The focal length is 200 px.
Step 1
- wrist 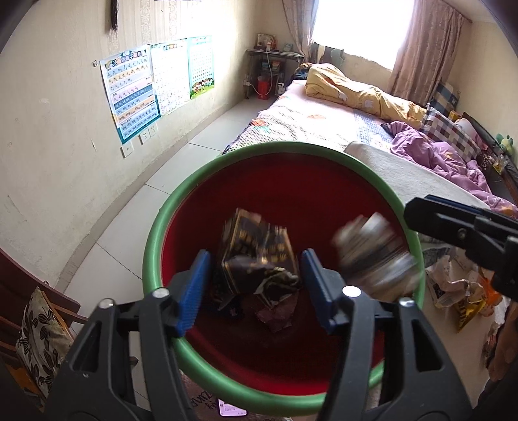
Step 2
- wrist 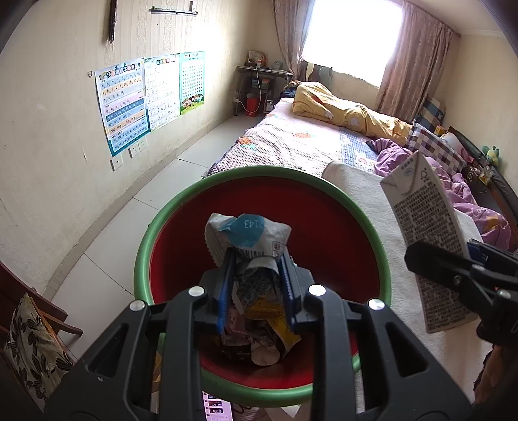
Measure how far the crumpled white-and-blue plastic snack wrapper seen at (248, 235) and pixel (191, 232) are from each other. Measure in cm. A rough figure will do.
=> 13 centimeters
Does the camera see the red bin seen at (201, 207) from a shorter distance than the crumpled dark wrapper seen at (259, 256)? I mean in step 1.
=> no
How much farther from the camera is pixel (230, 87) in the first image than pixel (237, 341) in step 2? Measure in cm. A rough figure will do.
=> 174 centimeters
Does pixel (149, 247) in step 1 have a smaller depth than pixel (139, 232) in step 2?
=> yes
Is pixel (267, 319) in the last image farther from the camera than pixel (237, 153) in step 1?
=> yes
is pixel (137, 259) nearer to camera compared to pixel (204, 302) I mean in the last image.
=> no
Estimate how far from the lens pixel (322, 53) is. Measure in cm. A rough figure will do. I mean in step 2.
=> 193 centimeters
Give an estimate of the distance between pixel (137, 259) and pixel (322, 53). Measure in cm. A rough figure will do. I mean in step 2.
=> 286 centimeters
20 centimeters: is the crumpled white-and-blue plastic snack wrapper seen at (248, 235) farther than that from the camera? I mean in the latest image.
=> no
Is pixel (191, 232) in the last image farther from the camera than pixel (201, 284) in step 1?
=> yes
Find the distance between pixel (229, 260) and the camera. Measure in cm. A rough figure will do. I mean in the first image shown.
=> 11 centimeters
